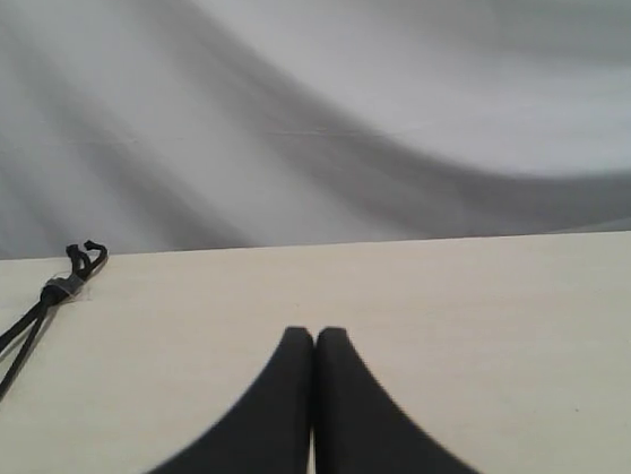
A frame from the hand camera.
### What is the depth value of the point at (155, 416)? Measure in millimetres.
435

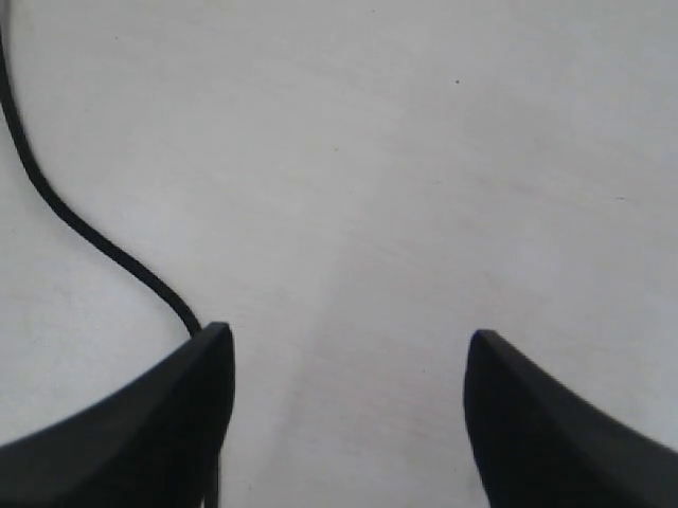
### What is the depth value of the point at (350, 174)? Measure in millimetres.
305

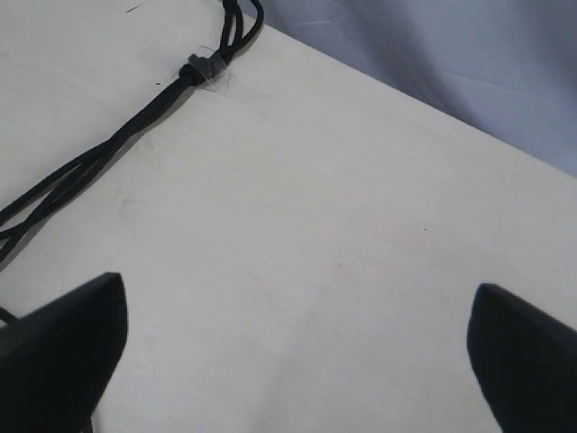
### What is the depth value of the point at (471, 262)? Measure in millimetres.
400

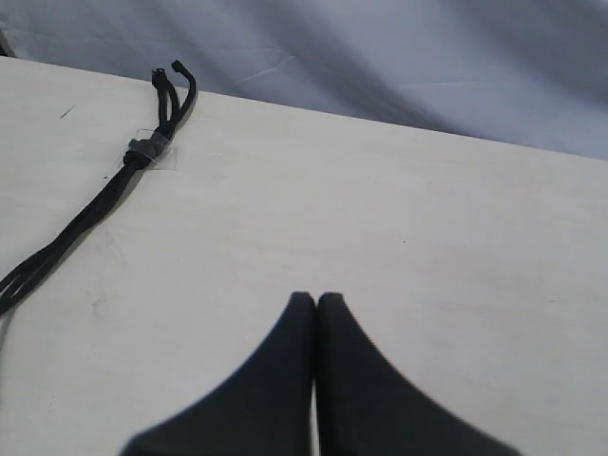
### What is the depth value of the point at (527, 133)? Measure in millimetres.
740

